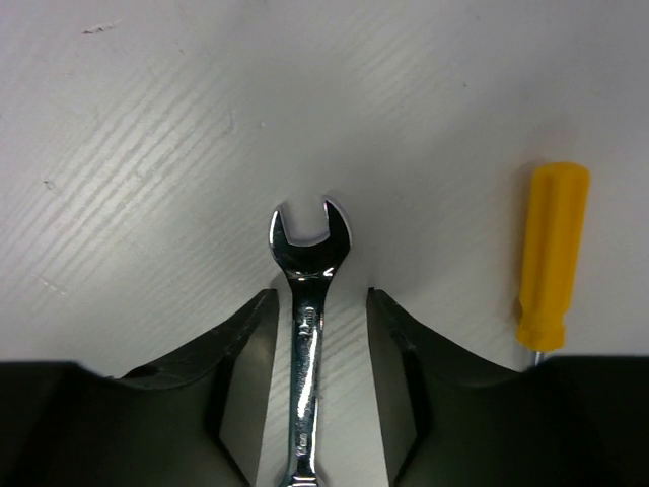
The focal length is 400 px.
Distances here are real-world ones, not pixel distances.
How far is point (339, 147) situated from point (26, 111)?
102 millimetres

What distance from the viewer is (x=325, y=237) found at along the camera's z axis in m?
0.142

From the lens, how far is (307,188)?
0.136 metres

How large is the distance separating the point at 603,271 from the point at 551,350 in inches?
1.41

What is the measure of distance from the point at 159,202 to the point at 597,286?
0.535 feet

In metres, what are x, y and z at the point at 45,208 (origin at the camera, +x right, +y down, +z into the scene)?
(-0.096, -0.012, 0.138)

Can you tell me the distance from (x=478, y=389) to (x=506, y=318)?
12.5cm

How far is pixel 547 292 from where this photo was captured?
0.133m

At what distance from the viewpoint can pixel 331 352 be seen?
158 millimetres

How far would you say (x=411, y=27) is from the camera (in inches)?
4.73

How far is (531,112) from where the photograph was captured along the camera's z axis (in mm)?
128

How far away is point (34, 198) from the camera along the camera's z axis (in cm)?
13.7

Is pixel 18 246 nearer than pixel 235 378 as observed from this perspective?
No

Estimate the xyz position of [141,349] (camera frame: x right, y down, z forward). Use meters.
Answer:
(-0.071, 0.042, 0.157)

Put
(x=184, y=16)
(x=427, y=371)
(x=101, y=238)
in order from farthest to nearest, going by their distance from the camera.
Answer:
(x=101, y=238)
(x=184, y=16)
(x=427, y=371)

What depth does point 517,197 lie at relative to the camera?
13.7 centimetres
